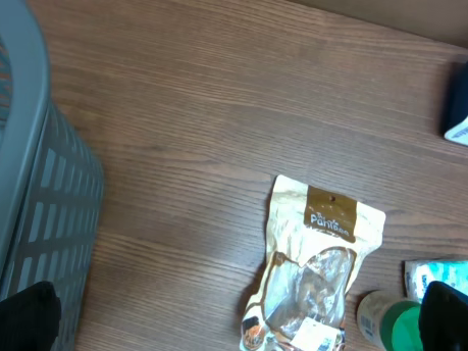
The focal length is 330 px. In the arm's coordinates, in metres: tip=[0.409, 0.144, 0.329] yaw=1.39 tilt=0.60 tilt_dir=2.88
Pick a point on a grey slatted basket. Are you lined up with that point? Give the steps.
Grey slatted basket: at (0, 172)
Where the gripper would land if lowered vertically: (205, 248)
Offset right in the picture ≈ -0.101 m
Offset up in the picture ≈ 0.046 m
Picture right, in the arm's axes = (cos(yaw), sin(yaw)) = (cos(1.39), sin(1.39)) = (0.180, 0.984)
Picture up, in the arm's axes = (-sin(yaw), cos(yaw)) = (-0.984, 0.180)
Move = offset right × picture right + offset up × picture up = -0.101 × (0.180, 0.984) + 0.046 × (-0.984, 0.180) = (-0.063, -0.091) m
Goal = tip + move = (0.409, 0.144) + (-0.063, -0.091) = (0.346, 0.053) m
Distance to move = √((-0.063)² + (-0.091)²) = 0.111 m
Lined up (within 0.02 m)? 0.111 ≥ 0.02, so no
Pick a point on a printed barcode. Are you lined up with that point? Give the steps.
Printed barcode: at (324, 347)
Where the gripper would land if lowered vertically: (205, 248)
Offset right in the picture ≈ 0.141 m
Offset up in the picture ≈ -0.111 m
Picture right, in the arm's axes = (cos(yaw), sin(yaw)) = (cos(1.39), sin(1.39)) = (0.180, 0.984)
Picture up, in the arm's axes = (-sin(yaw), cos(yaw)) = (-0.984, 0.180)
Move = offset right × picture right + offset up × picture up = 0.141 × (0.180, 0.984) + (-0.111) × (-0.984, 0.180) = (0.135, 0.119) m
Goal = tip + move = (0.409, 0.144) + (0.135, 0.119) = (0.544, 0.263) m
Distance to move = √(0.135² + 0.119²) = 0.180 m
Lined up (within 0.02 m)? 0.180 ≥ 0.02, so no
